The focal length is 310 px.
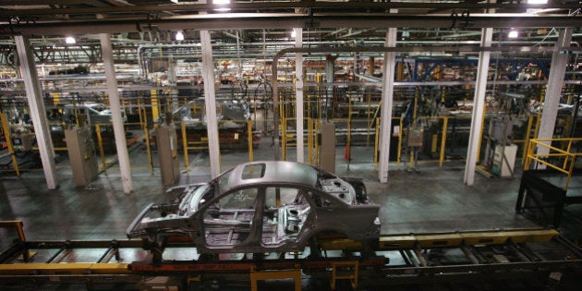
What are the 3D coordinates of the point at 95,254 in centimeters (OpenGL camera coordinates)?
(-363, -202, -569)

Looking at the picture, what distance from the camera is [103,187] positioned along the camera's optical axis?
28.5 ft

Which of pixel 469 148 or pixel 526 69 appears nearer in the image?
pixel 469 148

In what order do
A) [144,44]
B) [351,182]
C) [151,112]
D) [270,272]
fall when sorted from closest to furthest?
[270,272] < [351,182] < [144,44] < [151,112]

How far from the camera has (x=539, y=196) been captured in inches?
257

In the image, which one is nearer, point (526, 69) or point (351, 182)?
point (351, 182)

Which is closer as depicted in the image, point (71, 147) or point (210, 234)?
point (210, 234)

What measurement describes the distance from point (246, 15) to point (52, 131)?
36.0ft

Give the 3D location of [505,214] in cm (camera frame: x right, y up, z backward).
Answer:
(484, -156, -691)

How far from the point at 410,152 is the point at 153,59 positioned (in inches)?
373

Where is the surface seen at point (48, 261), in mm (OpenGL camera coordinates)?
(-3787, -1818, -4789)

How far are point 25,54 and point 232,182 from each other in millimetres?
7164

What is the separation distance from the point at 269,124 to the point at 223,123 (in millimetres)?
3782

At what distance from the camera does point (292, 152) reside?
11.9 meters

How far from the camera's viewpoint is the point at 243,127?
1234cm

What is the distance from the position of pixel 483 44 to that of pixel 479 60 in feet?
1.39

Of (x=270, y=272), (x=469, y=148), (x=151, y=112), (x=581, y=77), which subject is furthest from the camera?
(x=151, y=112)

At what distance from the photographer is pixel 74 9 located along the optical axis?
16.0ft

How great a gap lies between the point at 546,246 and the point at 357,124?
10085 mm

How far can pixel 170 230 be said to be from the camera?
4.48 meters

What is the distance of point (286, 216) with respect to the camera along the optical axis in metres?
5.19

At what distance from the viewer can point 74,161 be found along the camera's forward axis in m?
8.64

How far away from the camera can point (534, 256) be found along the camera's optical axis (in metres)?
4.86
